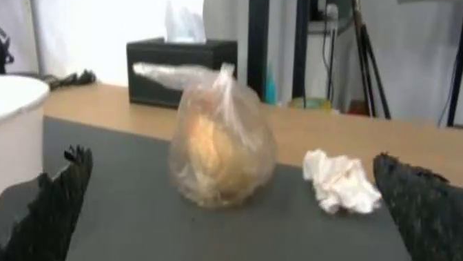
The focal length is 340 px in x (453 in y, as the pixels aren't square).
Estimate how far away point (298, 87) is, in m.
1.330
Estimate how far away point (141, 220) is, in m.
0.355
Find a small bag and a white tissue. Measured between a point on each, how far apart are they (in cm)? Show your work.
Small bag: at (222, 156), depth ≈ 31.9 cm
White tissue: at (341, 186), depth ≈ 34.0 cm
Gap across the image ≈ 12.5 cm
Depth gap = 34.0 − 31.9 = 2.1 cm
Total distance = √(gap across the image² + depth gap²) = √(12.5² + 2.1²) = 12.7 cm
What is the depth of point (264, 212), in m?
0.360
